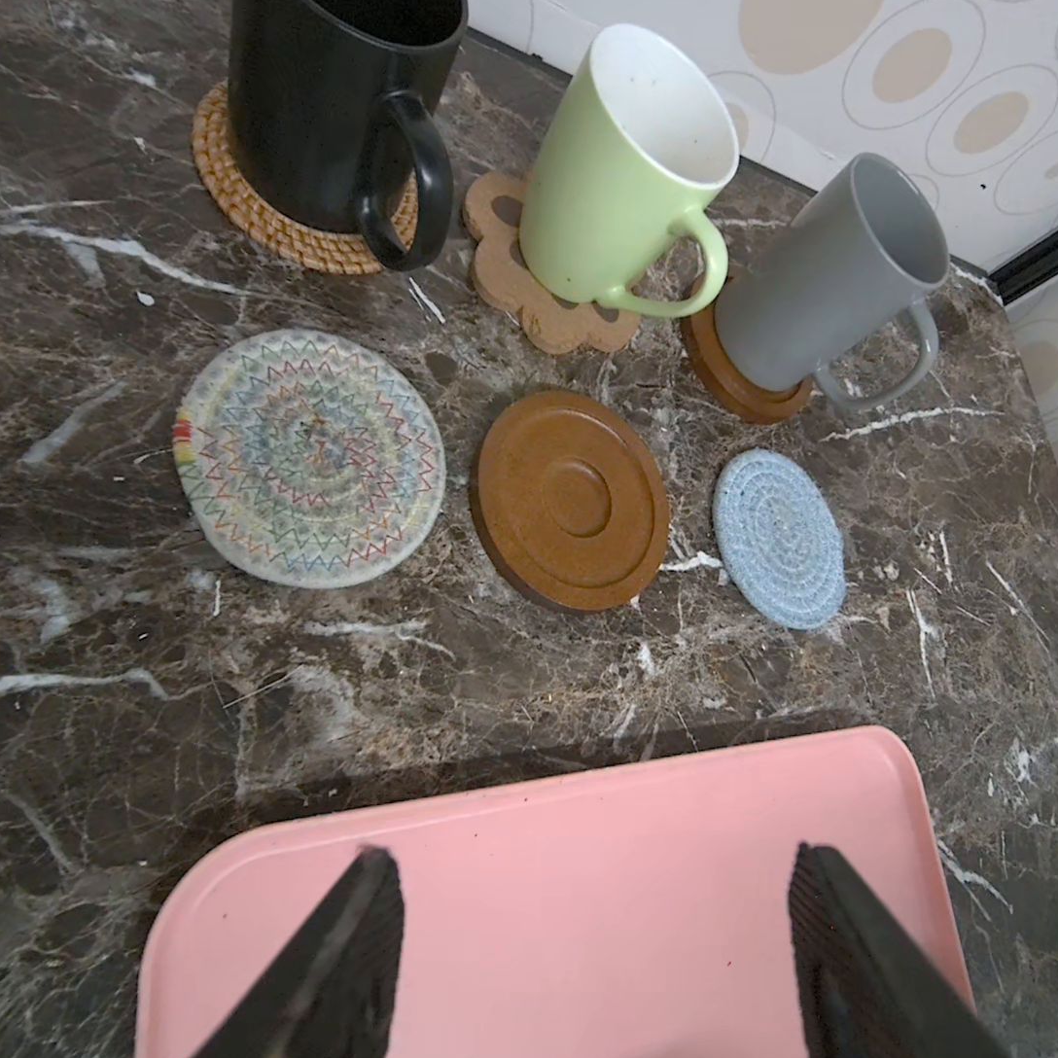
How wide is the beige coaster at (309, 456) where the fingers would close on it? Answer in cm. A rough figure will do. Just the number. 10
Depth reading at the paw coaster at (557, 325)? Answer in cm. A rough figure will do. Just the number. 36
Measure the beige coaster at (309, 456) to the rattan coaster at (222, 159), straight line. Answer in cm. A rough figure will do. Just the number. 14
